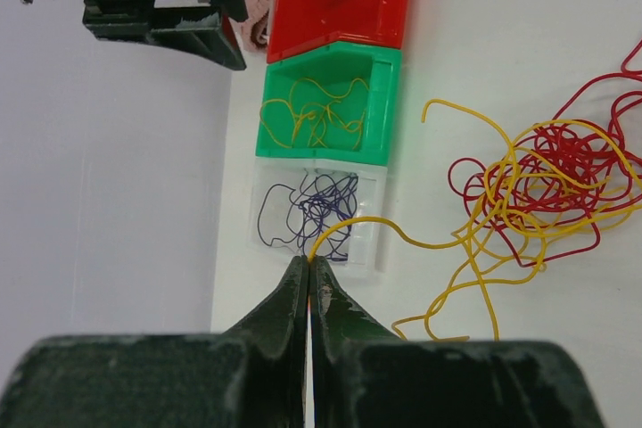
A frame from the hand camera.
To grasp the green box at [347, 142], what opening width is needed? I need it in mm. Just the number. 120
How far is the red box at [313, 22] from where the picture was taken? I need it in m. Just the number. 0.524
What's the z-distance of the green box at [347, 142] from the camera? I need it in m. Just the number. 0.484
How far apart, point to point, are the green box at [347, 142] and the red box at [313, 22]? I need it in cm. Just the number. 18.2
